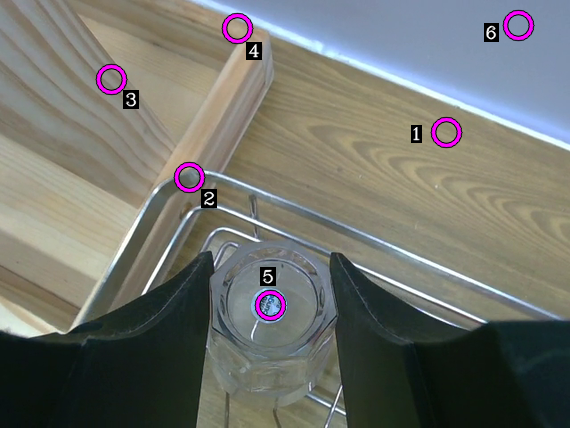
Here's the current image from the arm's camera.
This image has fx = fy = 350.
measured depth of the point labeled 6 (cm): 20
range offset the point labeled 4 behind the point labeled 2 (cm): 9
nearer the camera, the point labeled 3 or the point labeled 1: point labeled 3
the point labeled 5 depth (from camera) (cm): 13
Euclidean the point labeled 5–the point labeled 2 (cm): 6
